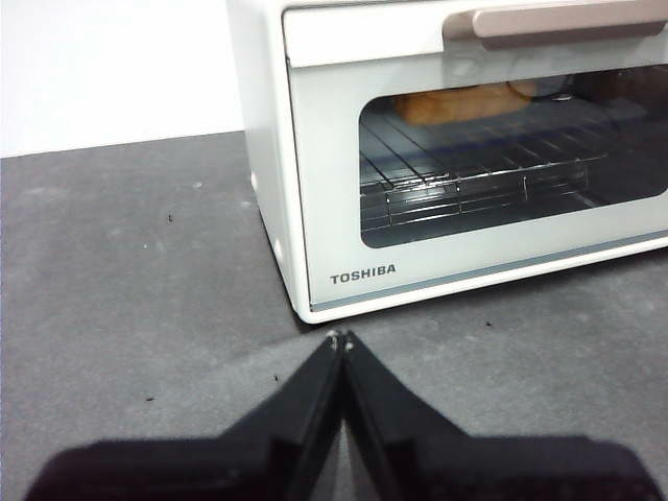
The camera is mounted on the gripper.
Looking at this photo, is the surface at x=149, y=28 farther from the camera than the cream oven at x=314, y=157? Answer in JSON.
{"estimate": true}
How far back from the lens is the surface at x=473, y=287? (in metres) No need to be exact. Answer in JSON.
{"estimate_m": 0.31}
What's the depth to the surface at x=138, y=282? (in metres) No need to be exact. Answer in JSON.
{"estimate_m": 0.37}
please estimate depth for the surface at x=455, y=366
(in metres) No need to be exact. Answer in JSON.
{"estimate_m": 0.29}
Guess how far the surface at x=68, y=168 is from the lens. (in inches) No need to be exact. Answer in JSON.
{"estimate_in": 23}
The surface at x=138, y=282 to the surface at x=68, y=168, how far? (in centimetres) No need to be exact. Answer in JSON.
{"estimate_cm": 30}
